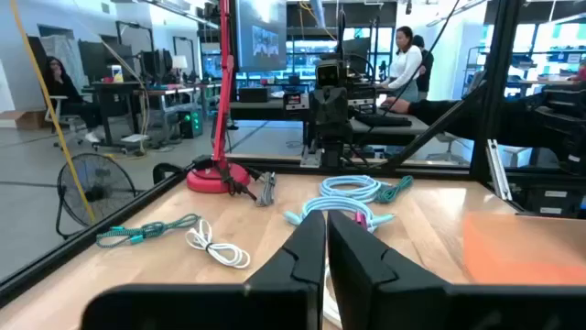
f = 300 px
Prompt: What's the depth of the spot at pixel (536, 22) in this frame? Give it in m.
Response: 4.05

Prompt: What's the depth of the spot at pixel (97, 59) in this frame? Give it in m.
Response: 4.32

Prompt: What's the depth of the spot at pixel (470, 19) in this frame? Give it in m.
Response: 3.96

